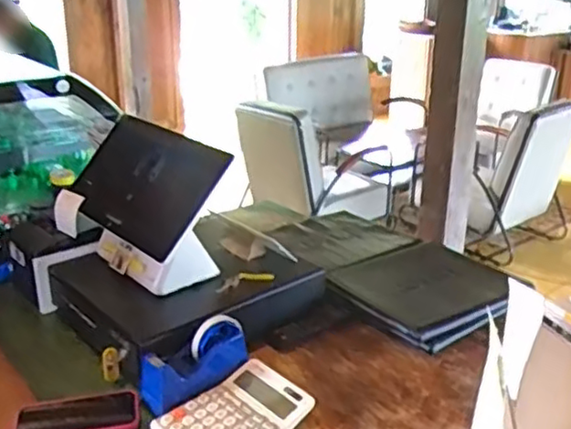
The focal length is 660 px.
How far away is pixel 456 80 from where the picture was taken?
2228 mm

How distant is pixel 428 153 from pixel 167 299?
55.44 inches

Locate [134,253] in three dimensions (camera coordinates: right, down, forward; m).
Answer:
(-0.256, 0.067, 1.120)

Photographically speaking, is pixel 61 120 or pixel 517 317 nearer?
pixel 517 317

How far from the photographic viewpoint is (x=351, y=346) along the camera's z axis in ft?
3.66

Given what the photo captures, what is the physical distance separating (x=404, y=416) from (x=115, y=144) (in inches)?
26.01

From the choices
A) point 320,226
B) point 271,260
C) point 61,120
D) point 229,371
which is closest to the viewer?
point 229,371

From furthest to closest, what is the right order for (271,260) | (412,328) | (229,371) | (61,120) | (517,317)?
1. (61,120)
2. (271,260)
3. (412,328)
4. (229,371)
5. (517,317)

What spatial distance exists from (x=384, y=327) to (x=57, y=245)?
0.62 metres

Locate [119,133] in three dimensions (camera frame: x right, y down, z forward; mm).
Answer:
(-291, -142, 1151)

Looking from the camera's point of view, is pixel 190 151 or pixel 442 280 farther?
pixel 442 280

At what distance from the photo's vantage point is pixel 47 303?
1.21 m

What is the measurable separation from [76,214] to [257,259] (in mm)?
340

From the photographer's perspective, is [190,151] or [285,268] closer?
[190,151]

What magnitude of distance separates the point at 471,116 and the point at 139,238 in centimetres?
149.0

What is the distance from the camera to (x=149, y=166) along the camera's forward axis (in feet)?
3.62

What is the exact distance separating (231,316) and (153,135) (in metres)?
0.34

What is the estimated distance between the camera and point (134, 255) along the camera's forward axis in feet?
3.68

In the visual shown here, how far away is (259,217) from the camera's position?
1685 mm

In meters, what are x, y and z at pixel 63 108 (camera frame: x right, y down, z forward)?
(-0.824, -0.393, 2.439)

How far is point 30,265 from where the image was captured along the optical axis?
4.015 ft

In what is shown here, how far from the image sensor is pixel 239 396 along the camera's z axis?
0.96 meters

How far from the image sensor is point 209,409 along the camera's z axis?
36.25 inches
